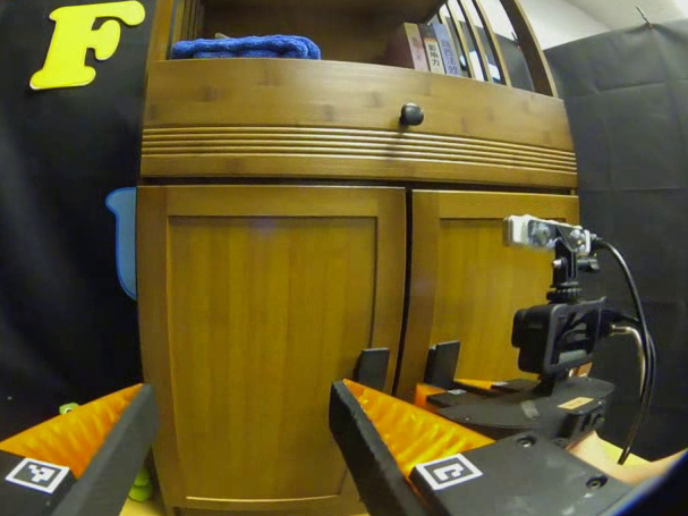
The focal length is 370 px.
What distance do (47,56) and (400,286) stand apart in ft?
3.289

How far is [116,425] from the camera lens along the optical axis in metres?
0.096

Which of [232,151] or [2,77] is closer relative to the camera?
[232,151]

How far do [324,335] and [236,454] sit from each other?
0.706ft

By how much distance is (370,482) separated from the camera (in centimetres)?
9.5

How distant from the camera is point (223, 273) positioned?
352 mm

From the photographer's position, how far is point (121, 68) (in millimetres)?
634

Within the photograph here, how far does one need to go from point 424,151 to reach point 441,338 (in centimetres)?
24.6

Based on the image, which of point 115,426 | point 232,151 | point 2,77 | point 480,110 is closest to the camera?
point 115,426

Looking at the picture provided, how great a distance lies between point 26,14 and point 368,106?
1059 millimetres

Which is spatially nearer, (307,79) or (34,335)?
(307,79)

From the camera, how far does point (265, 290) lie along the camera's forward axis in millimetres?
366

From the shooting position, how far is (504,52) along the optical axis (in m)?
1.109

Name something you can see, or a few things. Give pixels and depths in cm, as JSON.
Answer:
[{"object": "round knob", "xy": [409, 113], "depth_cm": 35.9}, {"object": "cabinet", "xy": [356, 146], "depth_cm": 36.3}]

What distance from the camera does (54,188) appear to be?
2.006 ft

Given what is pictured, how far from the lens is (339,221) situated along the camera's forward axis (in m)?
0.376

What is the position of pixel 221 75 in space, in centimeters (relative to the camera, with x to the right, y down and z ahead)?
(-11.9, -22.0, 32.2)

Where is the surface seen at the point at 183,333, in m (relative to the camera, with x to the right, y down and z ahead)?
(-0.164, 0.095, 0.348)
